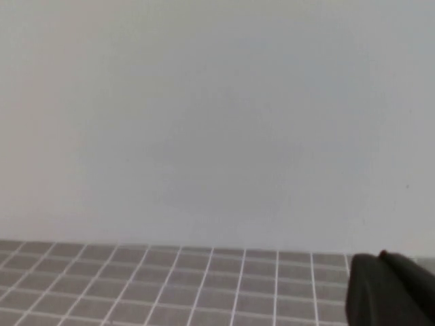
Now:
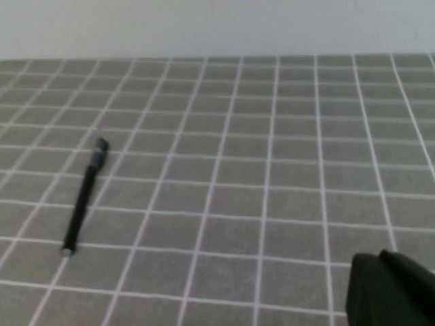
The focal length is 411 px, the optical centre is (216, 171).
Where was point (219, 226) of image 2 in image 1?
out of view
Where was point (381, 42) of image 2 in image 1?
hidden
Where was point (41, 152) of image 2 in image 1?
out of view
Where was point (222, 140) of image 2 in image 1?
out of view
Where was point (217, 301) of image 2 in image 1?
out of view
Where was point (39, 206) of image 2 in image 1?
out of view
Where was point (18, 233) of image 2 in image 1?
out of view
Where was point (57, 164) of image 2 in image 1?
out of view
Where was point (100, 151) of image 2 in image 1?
out of view
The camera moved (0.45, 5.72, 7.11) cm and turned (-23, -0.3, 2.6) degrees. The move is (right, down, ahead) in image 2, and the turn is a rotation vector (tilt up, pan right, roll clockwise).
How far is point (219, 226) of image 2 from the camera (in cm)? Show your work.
In image 1: out of view, so can't triangulate
Depth by eye ≈ 38.1 cm
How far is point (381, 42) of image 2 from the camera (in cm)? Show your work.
In image 1: hidden, so can't triangulate
Depth by eye ≈ 62.8 cm
